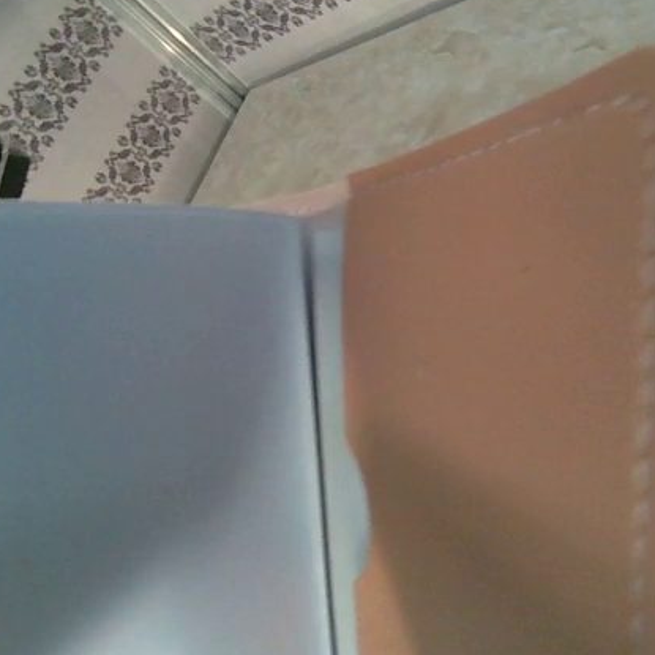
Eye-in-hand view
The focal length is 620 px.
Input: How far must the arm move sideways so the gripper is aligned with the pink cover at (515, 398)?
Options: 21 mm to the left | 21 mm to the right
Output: 21 mm to the right
